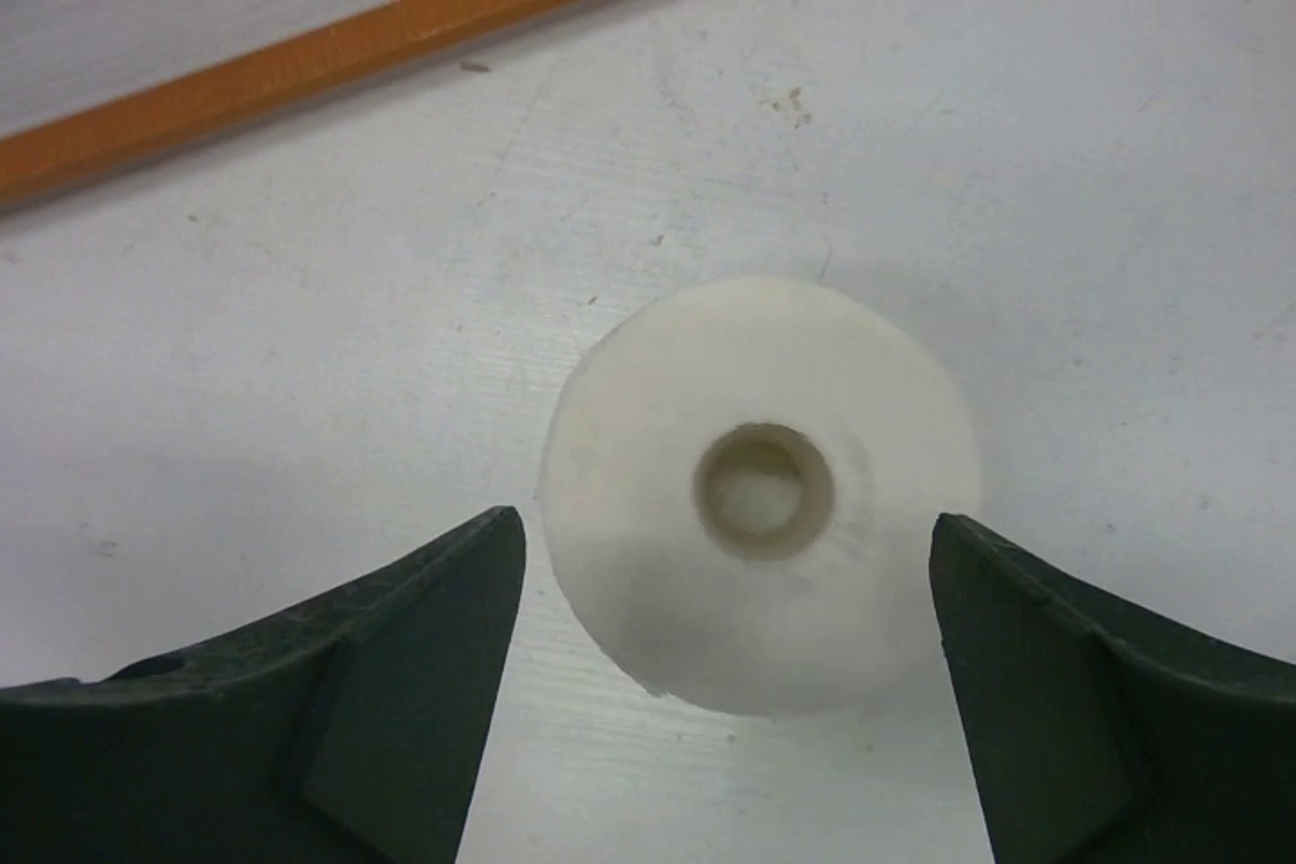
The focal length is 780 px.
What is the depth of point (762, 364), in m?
0.196
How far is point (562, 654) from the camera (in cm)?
29.2
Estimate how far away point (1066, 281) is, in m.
0.300
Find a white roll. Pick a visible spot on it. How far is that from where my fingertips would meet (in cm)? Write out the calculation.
Where the fingertips would meet: pixel (725, 526), depth ~ 14.9 cm
White roll: pixel (760, 445), depth ~ 19.9 cm
Forward = object depth - fingertip depth = 19.9 - 14.9 = 5.0 cm
Right of the fingertips ~ 0.8 cm
Down from the fingertips ~ -1.4 cm
Total distance = sqrt(forward**2 + right**2 + down**2) = sqrt(5.0**2 + 0.8**2 + (-1.4)**2) = 5.3 cm
